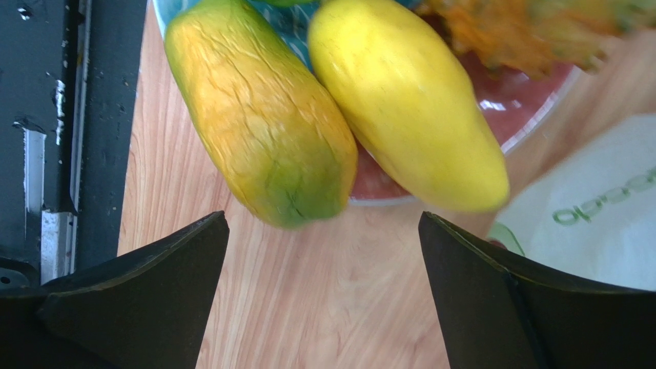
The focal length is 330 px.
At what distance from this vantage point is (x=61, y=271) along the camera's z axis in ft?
0.797

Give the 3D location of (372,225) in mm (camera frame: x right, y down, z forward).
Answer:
(35, 30, 234)

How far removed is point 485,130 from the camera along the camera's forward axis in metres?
0.143

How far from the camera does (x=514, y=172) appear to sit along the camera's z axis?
0.730 ft

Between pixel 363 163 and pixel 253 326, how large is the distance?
0.544 feet

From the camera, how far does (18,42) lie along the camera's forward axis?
18.1 centimetres

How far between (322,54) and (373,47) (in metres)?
0.023

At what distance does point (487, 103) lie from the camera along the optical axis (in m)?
0.187

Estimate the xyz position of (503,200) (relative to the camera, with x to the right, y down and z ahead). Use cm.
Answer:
(8.4, 0.8, 15.3)

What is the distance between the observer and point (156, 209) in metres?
0.224

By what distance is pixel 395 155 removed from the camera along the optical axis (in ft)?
0.486

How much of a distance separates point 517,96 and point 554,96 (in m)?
0.018

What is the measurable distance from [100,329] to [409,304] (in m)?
0.237

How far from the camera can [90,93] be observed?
0.653 feet

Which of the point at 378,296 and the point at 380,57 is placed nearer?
the point at 380,57

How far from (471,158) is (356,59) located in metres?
0.064

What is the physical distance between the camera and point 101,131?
209 millimetres

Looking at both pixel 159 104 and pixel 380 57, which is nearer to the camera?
pixel 380 57

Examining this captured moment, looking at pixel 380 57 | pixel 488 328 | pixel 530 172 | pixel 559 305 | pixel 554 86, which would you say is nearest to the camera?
pixel 559 305

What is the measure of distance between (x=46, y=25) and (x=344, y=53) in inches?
6.68

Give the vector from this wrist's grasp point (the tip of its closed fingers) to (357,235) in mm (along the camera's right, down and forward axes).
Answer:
(25, 20, 87)

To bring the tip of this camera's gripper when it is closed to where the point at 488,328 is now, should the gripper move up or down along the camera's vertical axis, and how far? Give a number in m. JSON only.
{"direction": "down", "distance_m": 0.021}

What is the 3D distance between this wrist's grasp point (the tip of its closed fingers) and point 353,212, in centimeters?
8.3

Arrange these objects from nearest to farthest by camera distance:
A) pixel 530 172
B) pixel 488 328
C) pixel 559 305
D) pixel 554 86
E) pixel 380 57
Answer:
pixel 559 305 → pixel 488 328 → pixel 380 57 → pixel 554 86 → pixel 530 172

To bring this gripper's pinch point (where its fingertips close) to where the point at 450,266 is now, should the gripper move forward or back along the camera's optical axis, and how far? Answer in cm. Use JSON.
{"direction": "back", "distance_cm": 3.7}

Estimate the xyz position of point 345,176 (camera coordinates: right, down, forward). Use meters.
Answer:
(0.009, -0.003, 0.140)

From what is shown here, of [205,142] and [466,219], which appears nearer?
[205,142]
